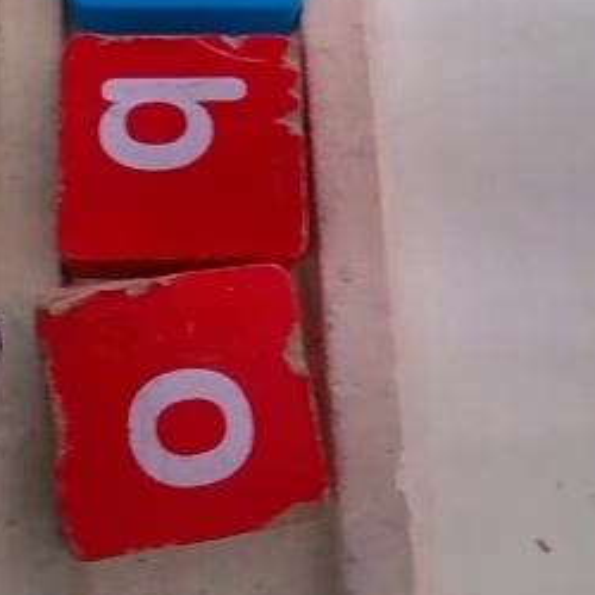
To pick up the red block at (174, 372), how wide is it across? 29mm
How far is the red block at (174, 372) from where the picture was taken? 107mm
